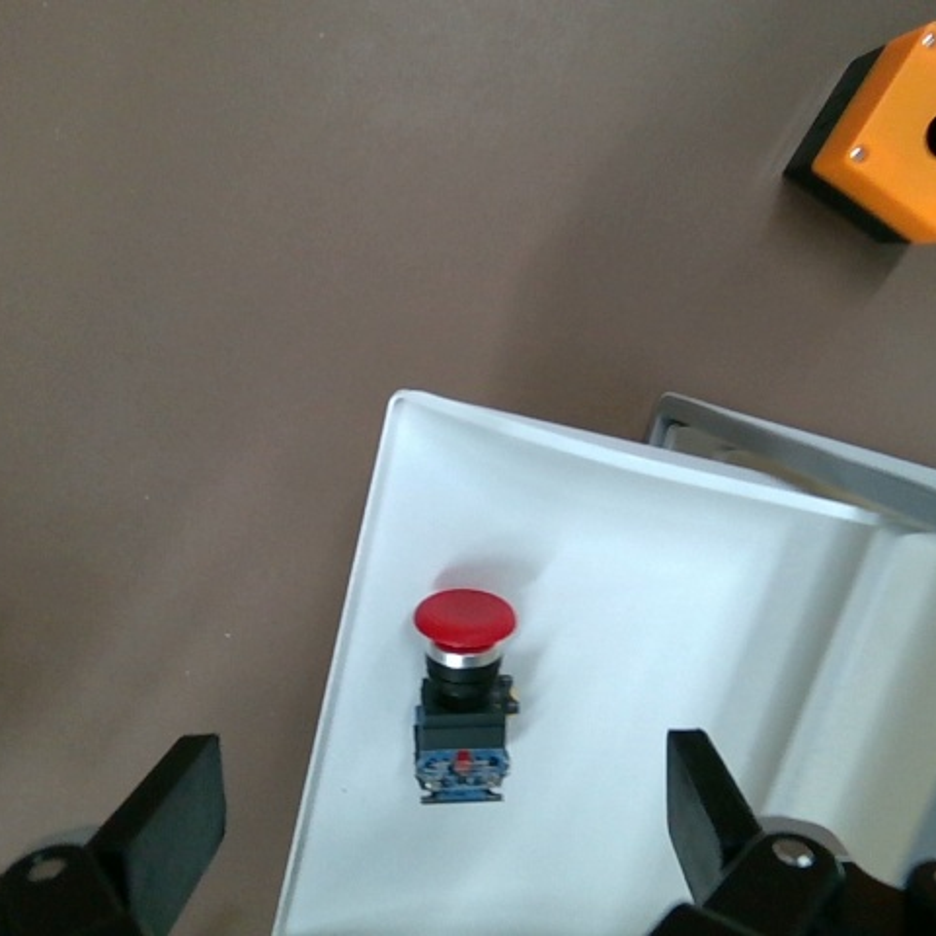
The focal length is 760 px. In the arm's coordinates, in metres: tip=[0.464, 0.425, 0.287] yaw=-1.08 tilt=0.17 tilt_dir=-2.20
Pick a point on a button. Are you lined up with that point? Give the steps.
Button: pixel (461, 693)
Spot straight below the gripper: (436, 540)
Error right in the picture ≈ 0.007 m
Error up in the picture ≈ -0.053 m
Picture right, in the arm's axes = (cos(yaw), sin(yaw)) = (cos(-1.08), sin(-1.08)) = (0.471, -0.882)
Picture up, in the arm's axes = (-sin(yaw), cos(yaw)) = (0.882, 0.471)
Move = error right · picture right + error up · picture up = 0.007 · (0.471, -0.882) + (-0.053) · (0.882, 0.471) = (-0.043, -0.031) m
Target = tip + move = (0.464, 0.425) + (-0.043, -0.031) = (0.421, 0.394) m
Distance to move = √((-0.043)² + (-0.031)²) = 0.053 m
Lined up (within 0.02 m)? 0.053 ≥ 0.02, so no
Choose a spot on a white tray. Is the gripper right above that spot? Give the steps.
White tray: pixel (646, 584)
Spot straight below the gripper: (436, 540)
Error right in the picture ≈ 0.084 m
Error up in the picture ≈ -0.025 m
Picture right, in the arm's axes = (cos(yaw), sin(yaw)) = (cos(-1.08), sin(-1.08)) = (0.471, -0.882)
Picture up, in the arm's axes = (-sin(yaw), cos(yaw)) = (0.882, 0.471)
Move = error right · picture right + error up · picture up = 0.084 · (0.471, -0.882) + (-0.025) · (0.882, 0.471) = (0.018, -0.086) m
Target = tip + move = (0.464, 0.425) + (0.018, -0.086) = (0.482, 0.339) m
Distance to move = √(0.018² + (-0.086)²) = 0.088 m
Lined up (within 0.02 m)? 0.088 ≥ 0.02, so no
